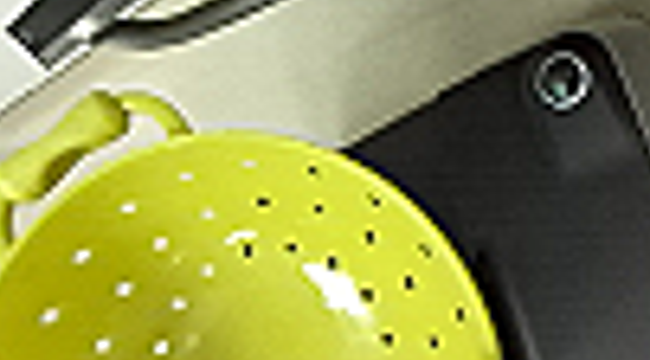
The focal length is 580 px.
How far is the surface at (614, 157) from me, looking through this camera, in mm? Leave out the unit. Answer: 519
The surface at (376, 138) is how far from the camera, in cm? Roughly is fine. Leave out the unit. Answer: 80
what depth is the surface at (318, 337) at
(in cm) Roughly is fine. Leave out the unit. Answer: 17
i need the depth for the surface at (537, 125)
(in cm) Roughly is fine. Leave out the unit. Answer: 57
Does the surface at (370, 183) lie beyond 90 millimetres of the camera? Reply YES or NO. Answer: YES.
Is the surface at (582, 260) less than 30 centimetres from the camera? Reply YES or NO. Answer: NO.
